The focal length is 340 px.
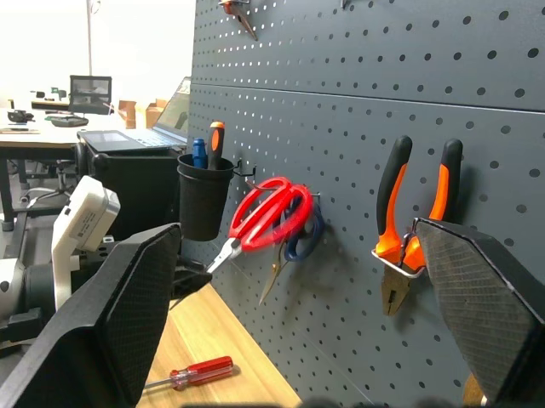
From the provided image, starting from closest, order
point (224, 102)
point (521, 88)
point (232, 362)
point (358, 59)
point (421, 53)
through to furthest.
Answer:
point (521, 88) < point (421, 53) < point (358, 59) < point (232, 362) < point (224, 102)

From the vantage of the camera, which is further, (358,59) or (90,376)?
(358,59)

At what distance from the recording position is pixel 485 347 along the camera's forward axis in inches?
2.82

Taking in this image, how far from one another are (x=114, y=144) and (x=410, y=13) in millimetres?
822

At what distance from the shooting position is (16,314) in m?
0.263

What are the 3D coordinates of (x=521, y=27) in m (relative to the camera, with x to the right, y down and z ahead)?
(0.160, -0.113, 0.209)

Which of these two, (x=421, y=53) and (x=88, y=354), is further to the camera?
(x=421, y=53)

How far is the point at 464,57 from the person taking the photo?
239 millimetres

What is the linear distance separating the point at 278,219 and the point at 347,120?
131 mm

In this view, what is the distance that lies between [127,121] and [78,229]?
1597 millimetres

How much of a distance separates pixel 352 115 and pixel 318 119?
0.052 metres

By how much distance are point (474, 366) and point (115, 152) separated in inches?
34.89

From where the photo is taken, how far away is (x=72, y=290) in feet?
0.784

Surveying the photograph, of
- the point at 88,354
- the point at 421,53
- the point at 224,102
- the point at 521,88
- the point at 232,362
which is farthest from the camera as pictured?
the point at 224,102

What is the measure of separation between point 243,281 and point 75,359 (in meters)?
0.507

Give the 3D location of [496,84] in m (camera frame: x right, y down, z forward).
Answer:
(0.154, -0.082, 0.222)

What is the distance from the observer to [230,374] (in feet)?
1.551

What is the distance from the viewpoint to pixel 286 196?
14.52 inches

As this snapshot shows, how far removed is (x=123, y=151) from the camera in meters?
0.845

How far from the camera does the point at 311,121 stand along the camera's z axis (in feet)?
1.255

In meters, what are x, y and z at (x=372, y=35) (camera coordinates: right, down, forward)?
(0.096, -0.157, 0.304)

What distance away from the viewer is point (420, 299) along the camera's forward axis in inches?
11.03

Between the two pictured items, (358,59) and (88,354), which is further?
(358,59)
